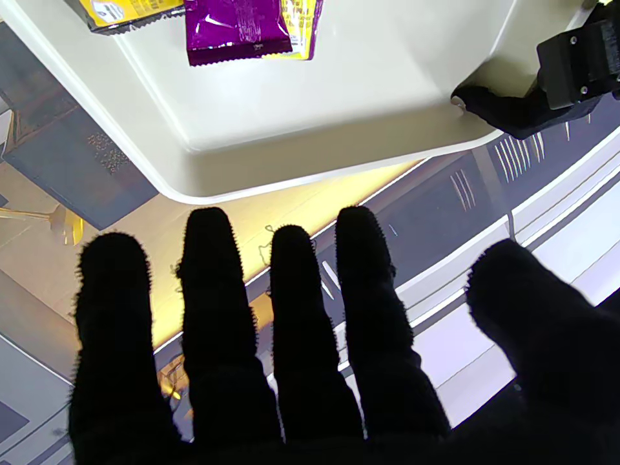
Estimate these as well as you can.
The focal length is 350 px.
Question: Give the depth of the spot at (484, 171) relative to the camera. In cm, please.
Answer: ~66.7 cm.

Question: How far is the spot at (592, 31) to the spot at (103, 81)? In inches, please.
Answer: ~11.9 in.

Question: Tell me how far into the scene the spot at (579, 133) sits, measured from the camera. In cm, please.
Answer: ~71.4 cm.

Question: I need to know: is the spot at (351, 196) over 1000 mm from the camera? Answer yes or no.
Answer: No.

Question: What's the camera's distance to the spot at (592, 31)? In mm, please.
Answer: ~197 mm.

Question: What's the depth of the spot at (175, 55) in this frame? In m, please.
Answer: ~0.267 m.

